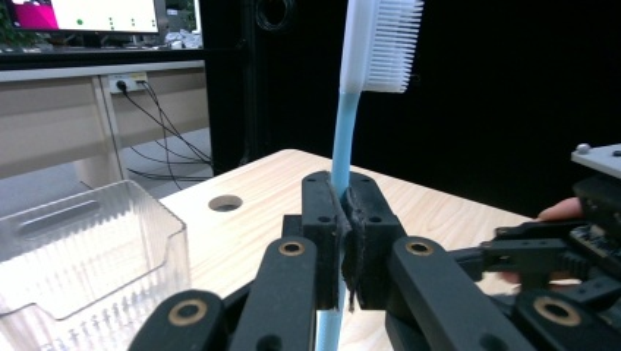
camera to the toothbrush seen at (344,139) distance pls
a. 1.9 in
b. 3.7 in
b
What distance separates the spot at (413,296) from the toothbrush seen at (344,139)?
a. 3.5 in
b. 1.0 in
c. 0.6 in
d. 1.9 in
d
farther from camera: the spot at (434,266) or the spot at (467,231)?
a. the spot at (467,231)
b. the spot at (434,266)
a
Tell me how far into the scene the spot at (448,243) sits, measured from the camera.
a. 15.8 in
b. 23.1 in
a
